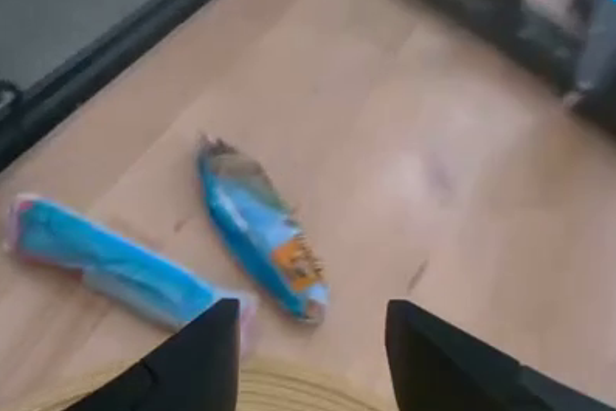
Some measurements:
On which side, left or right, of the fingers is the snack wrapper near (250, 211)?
left
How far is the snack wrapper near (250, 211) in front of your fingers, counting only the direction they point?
approx. 17.4 cm
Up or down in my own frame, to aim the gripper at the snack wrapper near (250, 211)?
down
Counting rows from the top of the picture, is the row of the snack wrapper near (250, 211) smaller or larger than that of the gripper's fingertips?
smaller
